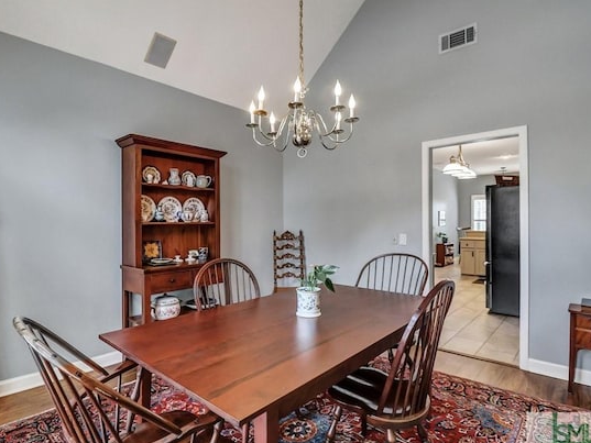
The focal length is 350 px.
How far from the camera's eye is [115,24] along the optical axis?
9.03ft

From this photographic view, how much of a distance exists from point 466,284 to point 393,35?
16.9ft

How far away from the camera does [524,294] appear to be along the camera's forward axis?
9.72 ft

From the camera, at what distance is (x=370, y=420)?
141 centimetres

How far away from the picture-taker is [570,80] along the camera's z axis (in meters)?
2.78

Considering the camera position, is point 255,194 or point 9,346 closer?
point 9,346

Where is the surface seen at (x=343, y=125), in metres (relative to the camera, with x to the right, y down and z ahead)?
(0.55, -1.10, 4.03)

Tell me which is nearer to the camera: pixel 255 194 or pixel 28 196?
pixel 28 196

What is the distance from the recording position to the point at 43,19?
2.50 meters

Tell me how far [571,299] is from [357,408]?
7.41 ft

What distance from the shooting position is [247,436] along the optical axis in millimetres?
1776

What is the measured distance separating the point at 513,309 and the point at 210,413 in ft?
15.2

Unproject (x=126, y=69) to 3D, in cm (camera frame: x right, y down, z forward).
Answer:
(-151, -135, 307)

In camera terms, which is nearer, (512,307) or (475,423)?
(475,423)

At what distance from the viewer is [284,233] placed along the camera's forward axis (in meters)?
4.52

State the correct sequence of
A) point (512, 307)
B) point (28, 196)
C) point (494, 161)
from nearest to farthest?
point (28, 196) < point (512, 307) < point (494, 161)

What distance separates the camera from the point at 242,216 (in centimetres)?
414

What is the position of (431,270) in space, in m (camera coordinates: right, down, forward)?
(1.34, 0.49, 3.45)

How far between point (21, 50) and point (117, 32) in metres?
0.69

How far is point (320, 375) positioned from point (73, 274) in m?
2.49

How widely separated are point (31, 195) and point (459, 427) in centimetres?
334

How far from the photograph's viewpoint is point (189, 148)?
3.21 m

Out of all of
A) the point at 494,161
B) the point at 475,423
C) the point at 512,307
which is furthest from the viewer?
the point at 494,161
